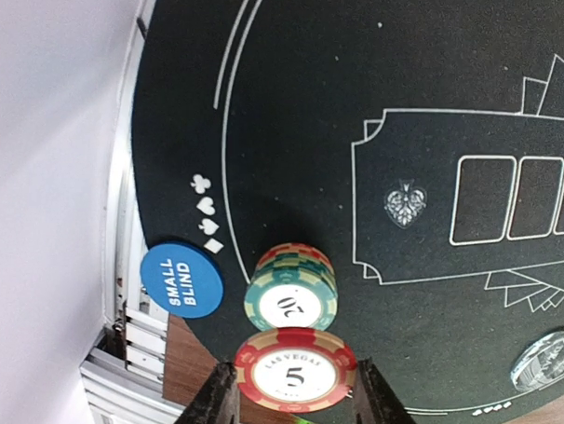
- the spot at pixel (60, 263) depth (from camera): 17.2 centimeters
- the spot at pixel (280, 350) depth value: 8.6 centimeters
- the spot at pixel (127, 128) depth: 18.5 centimeters
